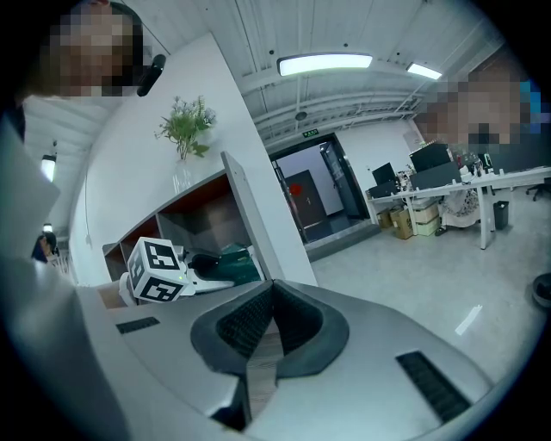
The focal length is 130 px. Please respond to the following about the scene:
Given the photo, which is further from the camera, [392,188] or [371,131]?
[371,131]

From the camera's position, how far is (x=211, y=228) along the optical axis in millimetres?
422

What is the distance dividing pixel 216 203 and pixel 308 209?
130.01 inches

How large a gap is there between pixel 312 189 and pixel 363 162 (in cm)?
156.6

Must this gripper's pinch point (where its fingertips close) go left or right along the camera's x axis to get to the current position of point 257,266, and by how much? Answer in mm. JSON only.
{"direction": "left", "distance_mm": 31}

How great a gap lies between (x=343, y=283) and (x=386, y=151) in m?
3.631

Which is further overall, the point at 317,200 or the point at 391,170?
the point at 317,200

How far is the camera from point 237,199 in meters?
0.273

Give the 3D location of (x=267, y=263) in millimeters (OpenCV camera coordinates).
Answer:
(-18, 101, 279)

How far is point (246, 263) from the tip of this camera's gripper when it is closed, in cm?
16.2

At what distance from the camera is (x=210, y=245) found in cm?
42.2

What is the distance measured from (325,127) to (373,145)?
59.14 inches

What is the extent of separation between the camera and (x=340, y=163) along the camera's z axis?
312.3cm

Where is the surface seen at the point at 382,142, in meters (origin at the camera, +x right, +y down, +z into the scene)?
(2.962, -2.083, 2.686)

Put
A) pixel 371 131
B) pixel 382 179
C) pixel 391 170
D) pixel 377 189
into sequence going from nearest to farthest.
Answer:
pixel 391 170, pixel 382 179, pixel 377 189, pixel 371 131

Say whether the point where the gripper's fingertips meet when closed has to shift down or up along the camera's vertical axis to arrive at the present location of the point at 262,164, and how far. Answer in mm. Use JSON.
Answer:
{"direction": "up", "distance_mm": 225}

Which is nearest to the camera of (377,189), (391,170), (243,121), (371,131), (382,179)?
(243,121)

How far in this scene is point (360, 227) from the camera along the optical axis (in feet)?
9.683

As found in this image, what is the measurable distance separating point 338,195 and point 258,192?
3.615 metres

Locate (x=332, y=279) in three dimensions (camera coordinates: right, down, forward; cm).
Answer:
(90.1, 97.5, 184.1)

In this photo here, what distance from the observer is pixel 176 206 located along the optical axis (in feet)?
1.057

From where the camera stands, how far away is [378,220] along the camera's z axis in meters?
2.759

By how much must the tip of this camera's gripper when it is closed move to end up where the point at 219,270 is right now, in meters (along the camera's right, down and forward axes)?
(-0.115, 0.062, 0.149)

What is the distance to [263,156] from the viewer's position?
403mm

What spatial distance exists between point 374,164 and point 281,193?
3.772m

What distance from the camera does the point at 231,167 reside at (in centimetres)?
28.3

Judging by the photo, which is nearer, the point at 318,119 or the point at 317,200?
the point at 318,119
